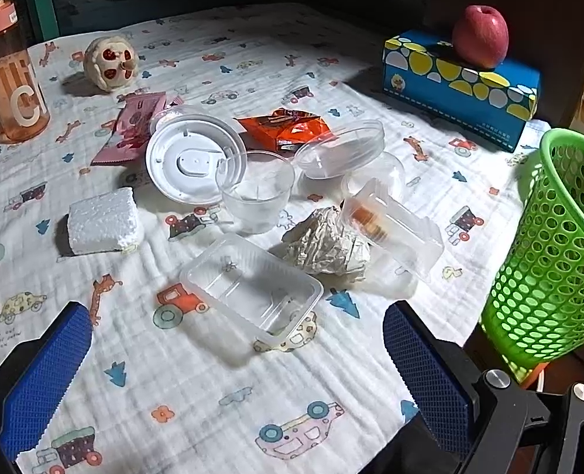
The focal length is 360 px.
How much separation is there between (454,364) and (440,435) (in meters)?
0.019

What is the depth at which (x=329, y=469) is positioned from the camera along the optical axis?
18.6 centimetres

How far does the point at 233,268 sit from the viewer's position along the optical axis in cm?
28.3

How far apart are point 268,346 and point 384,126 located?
319 mm

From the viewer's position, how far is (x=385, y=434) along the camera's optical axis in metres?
0.203

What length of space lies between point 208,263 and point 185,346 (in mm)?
73

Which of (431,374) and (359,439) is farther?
(359,439)

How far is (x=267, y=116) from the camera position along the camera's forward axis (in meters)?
0.395

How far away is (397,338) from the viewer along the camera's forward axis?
0.108m

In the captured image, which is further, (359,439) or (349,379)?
(349,379)

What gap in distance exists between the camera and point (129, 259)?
10.87 inches

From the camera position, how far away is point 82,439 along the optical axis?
0.178 meters

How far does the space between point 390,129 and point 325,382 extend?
0.325 metres

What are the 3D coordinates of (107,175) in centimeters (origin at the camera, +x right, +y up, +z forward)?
(-19.7, 6.5, 34.6)

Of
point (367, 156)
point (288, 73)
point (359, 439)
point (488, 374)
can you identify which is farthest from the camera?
point (288, 73)

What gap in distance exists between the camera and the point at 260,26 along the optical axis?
68.4 cm

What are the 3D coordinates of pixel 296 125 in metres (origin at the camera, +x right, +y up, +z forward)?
(0.007, 0.121, 0.382)

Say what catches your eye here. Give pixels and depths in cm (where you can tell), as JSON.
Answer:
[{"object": "blue patterned box", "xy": [456, 86], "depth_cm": 40.7}, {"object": "clear rectangular tray", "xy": [250, 288]}, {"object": "clear hinged box", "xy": [395, 227]}, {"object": "small round spotted ornament", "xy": [110, 63], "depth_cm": 42.7}, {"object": "clear cup", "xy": [257, 191]}]
